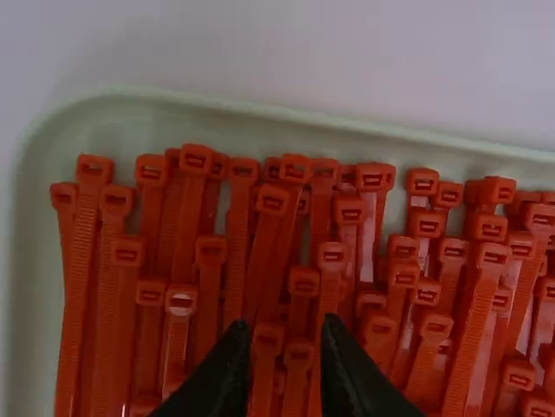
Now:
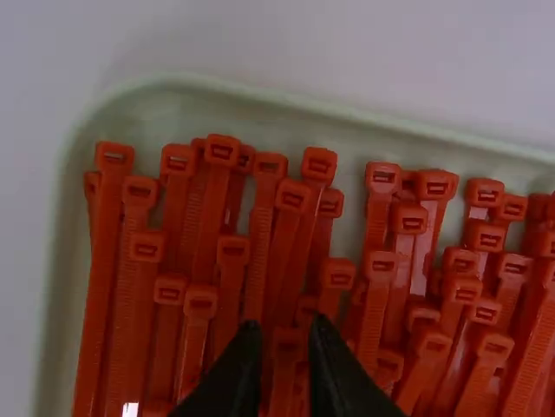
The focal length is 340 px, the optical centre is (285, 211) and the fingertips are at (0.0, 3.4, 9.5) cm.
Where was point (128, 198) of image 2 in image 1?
[106, 206]
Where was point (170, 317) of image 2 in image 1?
[152, 318]
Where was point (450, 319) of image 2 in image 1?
[394, 302]
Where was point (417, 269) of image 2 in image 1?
[364, 258]
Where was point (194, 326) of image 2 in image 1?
[176, 324]
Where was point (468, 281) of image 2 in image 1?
[407, 266]
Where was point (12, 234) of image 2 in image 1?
out of view
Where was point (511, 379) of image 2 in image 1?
[454, 355]
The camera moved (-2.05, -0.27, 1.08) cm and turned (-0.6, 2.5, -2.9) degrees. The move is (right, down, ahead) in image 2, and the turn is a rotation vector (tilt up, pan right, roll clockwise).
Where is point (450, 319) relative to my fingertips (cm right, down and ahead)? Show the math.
In image 1: (394, 302)
Lens distortion: small
Without the rotation = (394, 302) rotated by (0.6, -2.5, 2.9) degrees = (373, 302)
Parallax in x = 373 - 450 = -77 px
Pixels from centre = 373 - 285 = 88 px
Depth = (focal length · move right - pixels from centre · move ahead) / parallax = (340 · (-2.05) - 88 · 1.08) / (-77) = (-697 - 95.04) / (-77) = -792.04 / (-77) = 10.3 cm
Right of the camera = (x - centre x) · depth / focal length = (450 - 285) · 10.3 / 340 = 5.0 cm
Down from the camera = (y - centre y) · depth / focal length = (319 - 211) · 10.3 / 340 = 3.3 cm
Offset = (right, down, depth) - fingertips = (5.0, 3.3, 10.3) - (0.0, 3.4, 9.5) = (5.0, -0.1, 0.8) cm
Would the fingertips close on that exact spot? no
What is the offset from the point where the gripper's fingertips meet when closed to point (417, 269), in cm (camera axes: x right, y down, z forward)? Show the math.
In image 1: (364, 258)
Lens distortion: small
Without the rotation = (364, 258) rotated by (0.6, -2.5, 2.9) degrees = (346, 257)
Parallax in x = 346 - 417 = -71 px
Pixels from centre = 346 - 285 = 61 px
Depth = (focal length · move right - pixels from centre · move ahead) / parallax = (340 · (-2.05) - 61 · 1.08) / (-71) = (-697 - 65.88) / (-71) = -762.88 / (-71) = 10.7 cm
Right of the camera = (x - centre x) · depth / focal length = (417 - 285) · 10.7 / 340 = 4.2 cm
Down from the camera = (y - centre y) · depth / focal length = (269 - 211) · 10.7 / 340 = 1.8 cm
Offset = (right, down, depth) - fingertips = (4.2, 1.8, 10.7) - (0.0, 3.4, 9.5) = (4.2, -1.6, 1.2) cm
Would the fingertips close on that exact spot? no
